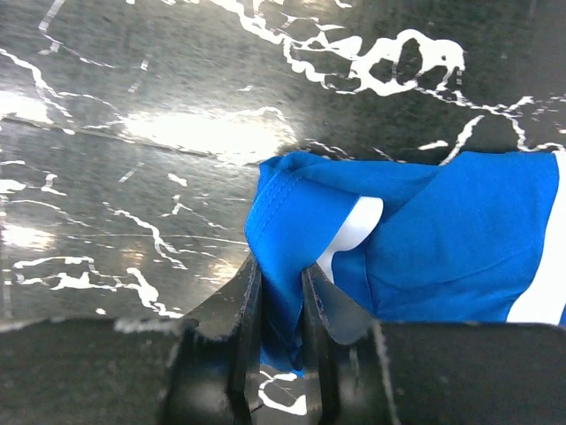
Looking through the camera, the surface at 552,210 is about 126 millimetres away.
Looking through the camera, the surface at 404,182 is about 135 millimetres away.
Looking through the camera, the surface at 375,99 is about 143 millimetres away.
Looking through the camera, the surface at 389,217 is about 138 millimetres away.
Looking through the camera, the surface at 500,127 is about 142 millimetres away.
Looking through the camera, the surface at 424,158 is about 148 millimetres away.
